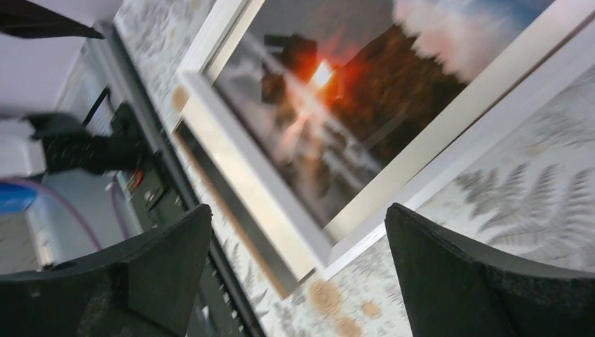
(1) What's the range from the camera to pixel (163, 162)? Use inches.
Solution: 19.6 in.
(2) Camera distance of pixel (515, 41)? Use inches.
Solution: 9.7 in.
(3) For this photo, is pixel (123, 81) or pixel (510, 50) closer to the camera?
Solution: Pixel (510, 50).
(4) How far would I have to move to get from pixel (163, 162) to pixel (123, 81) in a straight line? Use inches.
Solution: 7.5 in.
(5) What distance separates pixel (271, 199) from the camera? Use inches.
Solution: 13.5 in.
